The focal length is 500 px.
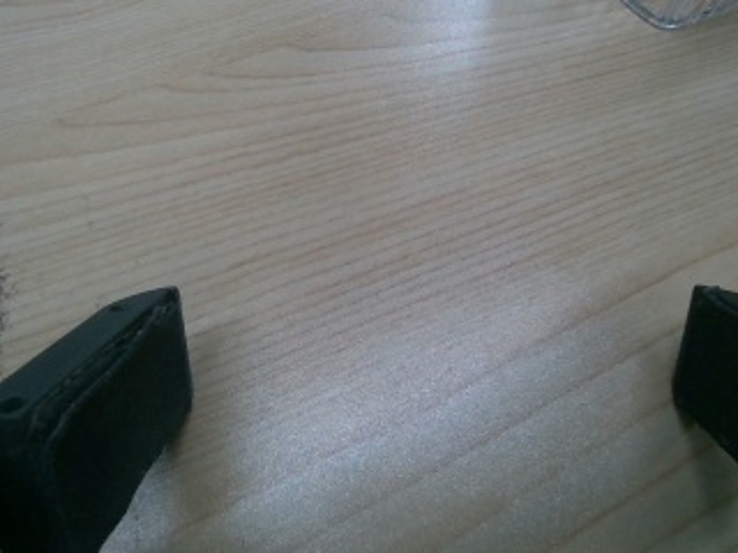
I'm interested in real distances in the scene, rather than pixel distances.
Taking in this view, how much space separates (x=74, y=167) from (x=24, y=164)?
0.013 m

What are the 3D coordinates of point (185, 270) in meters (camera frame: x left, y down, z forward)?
(0.042, -0.001, 0.114)

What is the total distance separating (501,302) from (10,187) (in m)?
0.122

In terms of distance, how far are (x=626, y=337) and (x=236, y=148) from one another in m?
0.103

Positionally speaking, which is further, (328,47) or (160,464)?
(328,47)

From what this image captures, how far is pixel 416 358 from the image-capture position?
105 millimetres

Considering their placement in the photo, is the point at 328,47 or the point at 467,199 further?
the point at 328,47

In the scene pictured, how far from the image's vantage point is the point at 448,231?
119mm

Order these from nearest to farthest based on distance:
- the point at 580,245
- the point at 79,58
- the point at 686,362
the point at 686,362, the point at 580,245, the point at 79,58

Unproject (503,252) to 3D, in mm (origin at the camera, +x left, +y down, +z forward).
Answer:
(-31, -6, 116)

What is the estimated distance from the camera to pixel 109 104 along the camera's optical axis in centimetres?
13.5

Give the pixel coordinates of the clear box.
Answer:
[697,12]

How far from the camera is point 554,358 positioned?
10.5cm

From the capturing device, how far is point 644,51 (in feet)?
0.472

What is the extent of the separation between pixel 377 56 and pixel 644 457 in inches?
4.75

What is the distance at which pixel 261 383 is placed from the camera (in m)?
0.104

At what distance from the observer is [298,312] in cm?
11.0

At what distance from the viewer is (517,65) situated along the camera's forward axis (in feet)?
0.465
